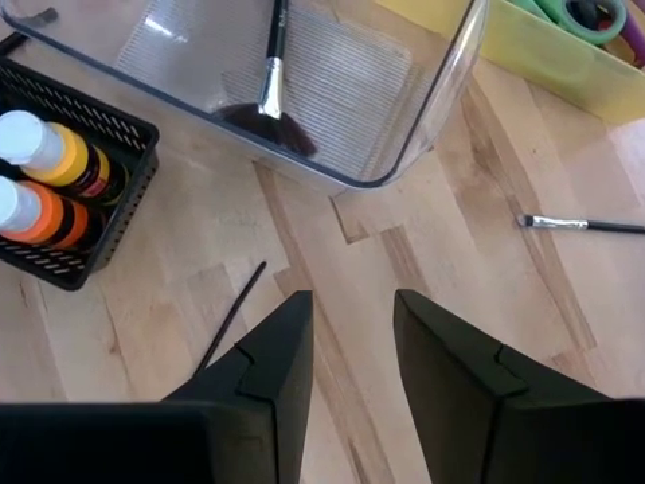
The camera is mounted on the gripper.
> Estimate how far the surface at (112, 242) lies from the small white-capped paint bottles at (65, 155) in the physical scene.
2.6 in
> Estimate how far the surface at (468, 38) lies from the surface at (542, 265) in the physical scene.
6.9 in
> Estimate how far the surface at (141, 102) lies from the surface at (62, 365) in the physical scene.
7.8 in
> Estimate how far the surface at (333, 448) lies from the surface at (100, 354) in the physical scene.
7.0 in
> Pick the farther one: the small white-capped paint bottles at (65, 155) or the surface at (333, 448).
The surface at (333, 448)
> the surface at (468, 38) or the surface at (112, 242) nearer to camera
The surface at (468, 38)
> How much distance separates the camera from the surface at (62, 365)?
12.0 in
